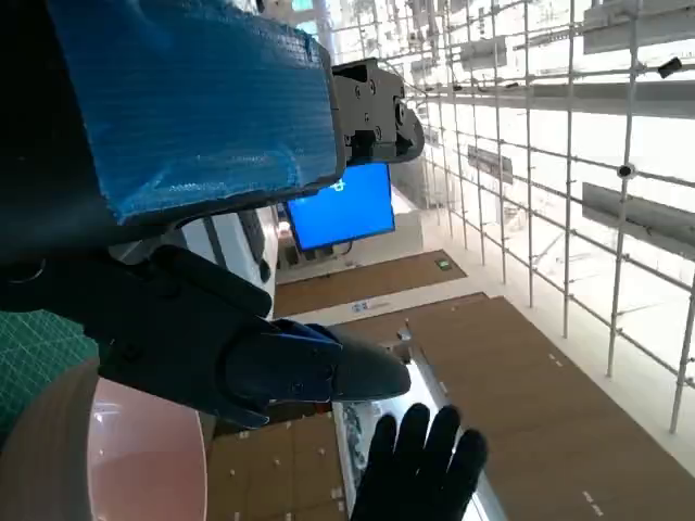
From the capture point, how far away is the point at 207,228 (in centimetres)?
114.8

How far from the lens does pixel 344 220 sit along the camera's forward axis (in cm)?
153.8

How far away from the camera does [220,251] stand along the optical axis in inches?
46.43
